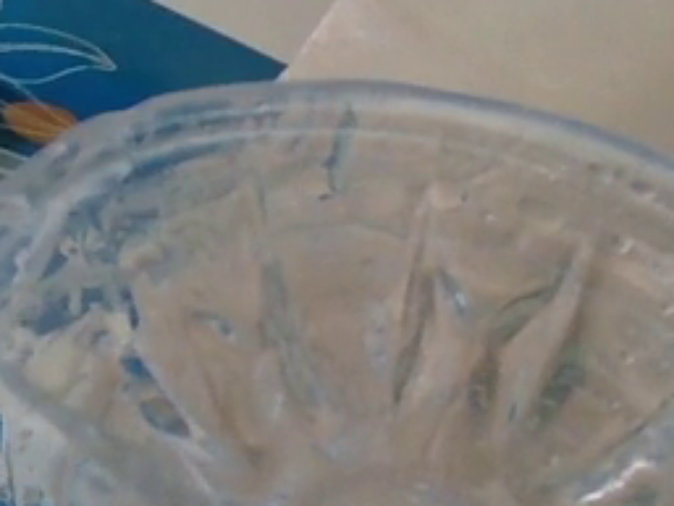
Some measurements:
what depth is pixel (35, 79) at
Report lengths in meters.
0.723
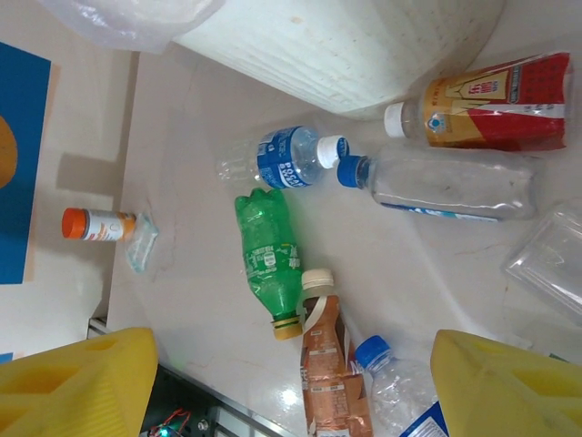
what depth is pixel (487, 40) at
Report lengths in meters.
0.304
